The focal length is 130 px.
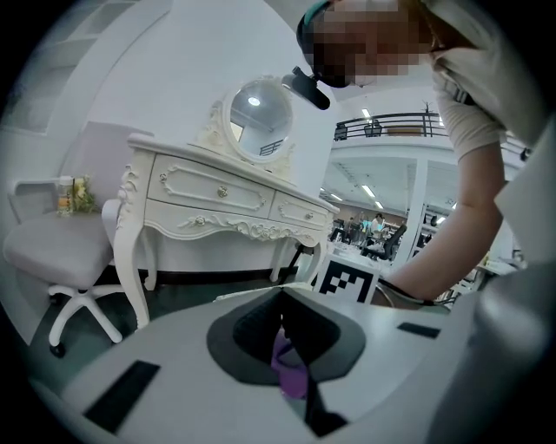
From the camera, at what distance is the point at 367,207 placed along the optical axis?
5474 millimetres

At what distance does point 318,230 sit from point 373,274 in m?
0.585

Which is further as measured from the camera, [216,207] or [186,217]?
[216,207]

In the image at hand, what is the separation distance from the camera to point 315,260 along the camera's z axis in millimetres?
823

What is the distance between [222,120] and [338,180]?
484.7 centimetres

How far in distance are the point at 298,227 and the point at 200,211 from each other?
421 mm

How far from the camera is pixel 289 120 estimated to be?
856mm

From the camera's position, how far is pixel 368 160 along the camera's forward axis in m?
2.568

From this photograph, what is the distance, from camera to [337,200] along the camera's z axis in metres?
6.138

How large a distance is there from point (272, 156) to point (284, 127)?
291 millimetres

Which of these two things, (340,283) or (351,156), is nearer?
(340,283)

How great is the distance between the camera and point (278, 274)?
1.173 meters

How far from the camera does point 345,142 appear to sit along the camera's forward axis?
2728 mm

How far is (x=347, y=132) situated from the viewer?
2.913 meters

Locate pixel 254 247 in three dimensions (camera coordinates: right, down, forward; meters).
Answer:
(-0.187, 0.205, 1.037)

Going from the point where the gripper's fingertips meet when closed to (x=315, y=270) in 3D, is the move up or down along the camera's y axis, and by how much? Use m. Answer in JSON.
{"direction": "down", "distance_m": 0.273}

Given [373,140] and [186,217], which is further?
[373,140]

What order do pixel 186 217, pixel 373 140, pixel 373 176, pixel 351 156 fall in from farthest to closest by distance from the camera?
pixel 373 176, pixel 351 156, pixel 373 140, pixel 186 217

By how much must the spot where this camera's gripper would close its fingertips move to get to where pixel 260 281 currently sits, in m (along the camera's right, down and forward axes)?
(-0.169, 0.482, 1.008)

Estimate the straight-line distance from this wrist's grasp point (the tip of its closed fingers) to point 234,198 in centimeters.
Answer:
35.3

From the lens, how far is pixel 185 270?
0.741 m

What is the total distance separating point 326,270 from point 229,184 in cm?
35.4

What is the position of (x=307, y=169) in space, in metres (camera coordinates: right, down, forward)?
(0.252, -0.461, 1.080)

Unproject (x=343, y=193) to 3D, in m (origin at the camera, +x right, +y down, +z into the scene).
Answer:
(2.961, -1.295, 5.506)

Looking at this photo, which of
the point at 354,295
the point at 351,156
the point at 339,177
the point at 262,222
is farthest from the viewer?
the point at 339,177

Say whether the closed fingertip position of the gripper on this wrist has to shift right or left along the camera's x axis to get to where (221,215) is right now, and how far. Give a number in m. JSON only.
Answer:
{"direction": "left", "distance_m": 0.185}

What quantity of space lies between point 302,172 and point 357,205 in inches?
228.03
